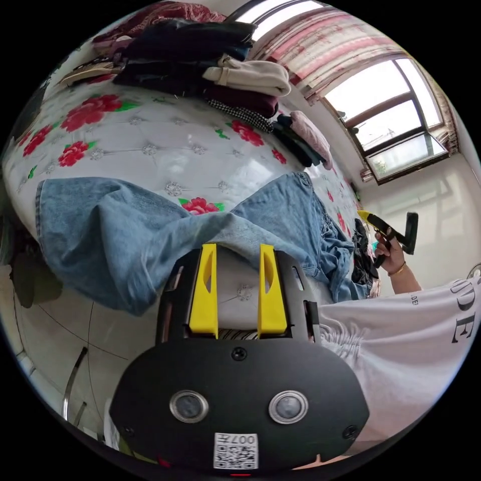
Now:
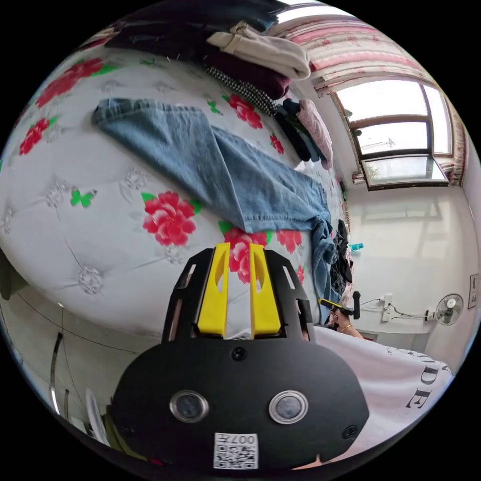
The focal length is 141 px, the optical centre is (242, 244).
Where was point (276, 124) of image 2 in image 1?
[275, 139]
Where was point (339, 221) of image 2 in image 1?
[356, 220]
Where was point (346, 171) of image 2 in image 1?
[353, 171]
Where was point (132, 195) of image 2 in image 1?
[171, 200]
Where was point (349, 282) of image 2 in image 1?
[376, 278]
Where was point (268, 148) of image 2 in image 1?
[272, 160]
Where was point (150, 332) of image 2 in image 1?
hidden
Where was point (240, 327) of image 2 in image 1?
hidden
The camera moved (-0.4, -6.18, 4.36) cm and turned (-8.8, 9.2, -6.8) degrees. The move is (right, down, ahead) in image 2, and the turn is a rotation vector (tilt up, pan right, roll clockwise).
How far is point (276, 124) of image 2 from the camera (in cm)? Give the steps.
Same point in image 1: (275, 139)
Lens distortion: too large to triangulate
Depth ≈ 42.7 cm
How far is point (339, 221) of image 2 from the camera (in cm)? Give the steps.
Same point in image 1: (356, 220)
Lens distortion: too large to triangulate
Depth ≈ 112.4 cm
